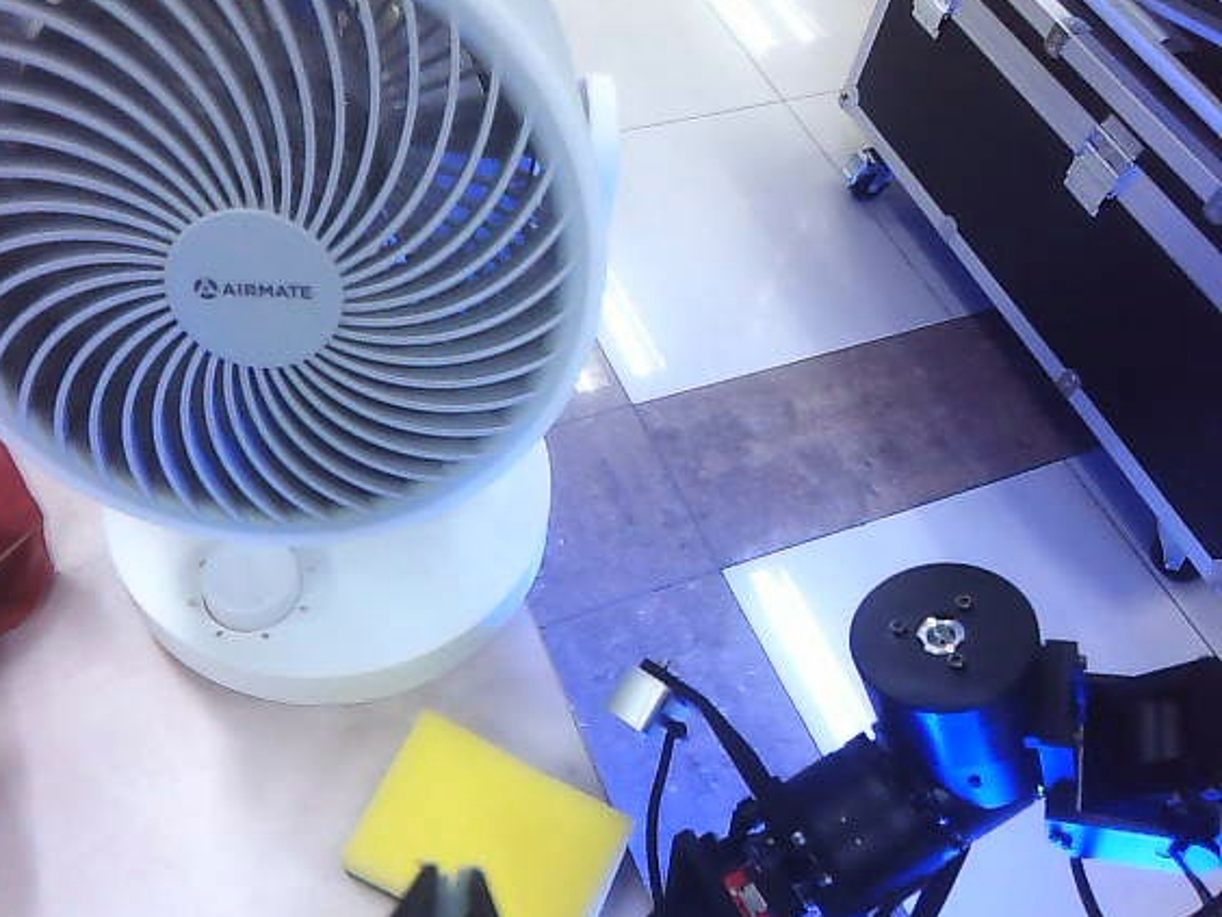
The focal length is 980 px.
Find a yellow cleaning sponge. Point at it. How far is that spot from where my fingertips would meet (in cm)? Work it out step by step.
Where the fingertips would meet: pixel (450, 884), depth ≈ 9.5 cm
Yellow cleaning sponge: pixel (488, 844), depth ≈ 39.3 cm
Ahead = object depth − fingertip depth = 39.3 − 9.5 = 29.8 cm
Right of the fingertips ≈ -1.4 cm
Down from the fingertips ≈ 10.3 cm
Straight-line distance = √(ahead² + right² + down²) = √(29.8² + (-1.4)² + 10.3²) = 31.6 cm
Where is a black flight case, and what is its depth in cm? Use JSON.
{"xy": [1071, 207], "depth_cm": 140.2}
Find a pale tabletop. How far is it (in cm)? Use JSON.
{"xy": [118, 837], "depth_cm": 41.2}
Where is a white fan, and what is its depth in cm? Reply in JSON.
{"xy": [248, 293], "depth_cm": 26.4}
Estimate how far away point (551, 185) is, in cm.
25.7
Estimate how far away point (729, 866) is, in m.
0.365
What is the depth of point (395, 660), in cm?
41.7
